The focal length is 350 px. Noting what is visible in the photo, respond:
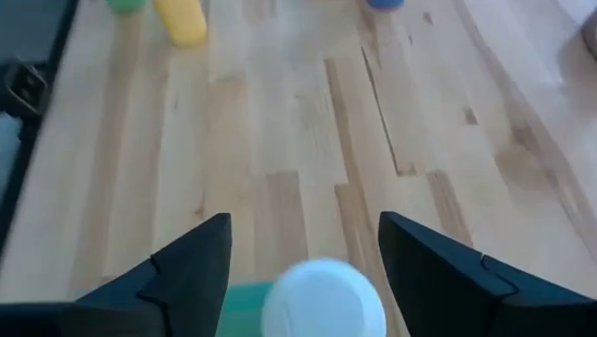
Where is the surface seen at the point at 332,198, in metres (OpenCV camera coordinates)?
(0.030, 0.026, 0.312)

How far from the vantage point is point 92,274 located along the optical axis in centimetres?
29.1

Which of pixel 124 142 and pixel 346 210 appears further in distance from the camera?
pixel 124 142

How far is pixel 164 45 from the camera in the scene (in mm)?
422

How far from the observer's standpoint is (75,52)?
16.83 inches

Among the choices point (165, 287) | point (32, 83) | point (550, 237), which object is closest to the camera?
point (165, 287)

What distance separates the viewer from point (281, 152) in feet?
1.11

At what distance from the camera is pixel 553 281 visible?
0.27m

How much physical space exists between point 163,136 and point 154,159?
0.03 meters

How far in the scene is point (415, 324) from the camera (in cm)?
8.7

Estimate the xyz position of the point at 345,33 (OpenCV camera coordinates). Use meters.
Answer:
(0.054, -0.156, 0.411)

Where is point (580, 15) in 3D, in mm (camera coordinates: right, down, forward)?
(307, -166, 400)

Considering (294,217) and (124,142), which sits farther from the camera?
(124,142)

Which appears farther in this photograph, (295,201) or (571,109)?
(571,109)

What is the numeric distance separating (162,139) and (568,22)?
45.1cm

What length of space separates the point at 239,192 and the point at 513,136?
0.26 metres

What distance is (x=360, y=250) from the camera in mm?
288

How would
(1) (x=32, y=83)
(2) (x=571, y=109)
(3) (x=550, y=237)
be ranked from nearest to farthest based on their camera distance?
(3) (x=550, y=237) → (2) (x=571, y=109) → (1) (x=32, y=83)

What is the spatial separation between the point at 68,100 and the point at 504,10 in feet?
1.66

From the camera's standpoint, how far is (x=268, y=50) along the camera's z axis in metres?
0.41

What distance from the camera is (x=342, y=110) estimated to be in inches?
14.08

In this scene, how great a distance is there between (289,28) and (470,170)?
25.5 centimetres

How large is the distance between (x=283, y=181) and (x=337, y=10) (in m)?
0.24
